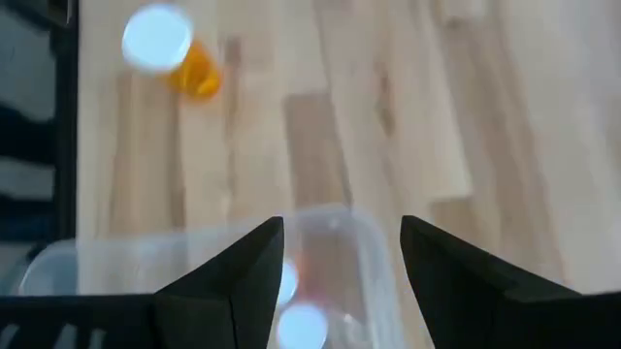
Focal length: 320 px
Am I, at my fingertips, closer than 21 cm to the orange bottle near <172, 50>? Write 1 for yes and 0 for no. 1
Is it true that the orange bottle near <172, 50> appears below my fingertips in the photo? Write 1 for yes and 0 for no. 0
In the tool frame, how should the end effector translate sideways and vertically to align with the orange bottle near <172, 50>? left: 10.2 cm, then up: 6.0 cm
